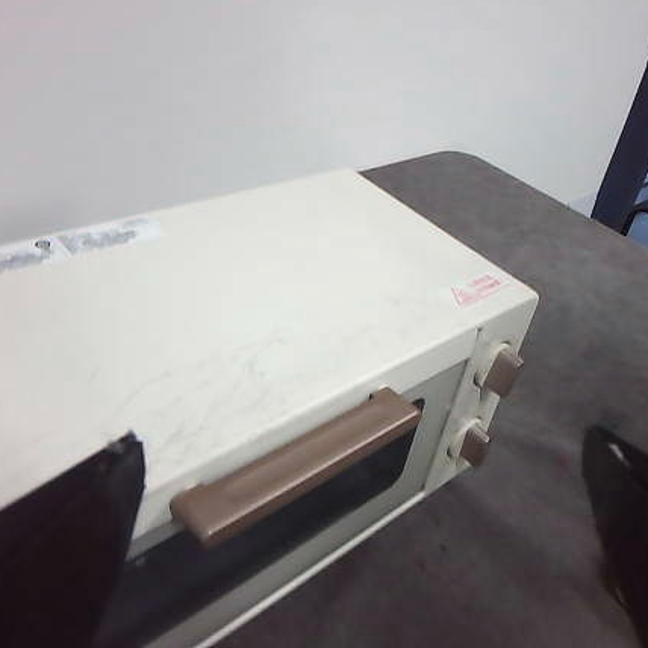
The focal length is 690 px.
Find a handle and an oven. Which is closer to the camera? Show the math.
Handle: at (295, 468), depth ≈ 32.5 cm
Oven: at (174, 332), depth ≈ 37.4 cm
Depths: 32.5 < 37.4
Closer: handle
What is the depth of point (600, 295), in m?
0.885
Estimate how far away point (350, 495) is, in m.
0.448
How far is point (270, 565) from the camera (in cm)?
42.1
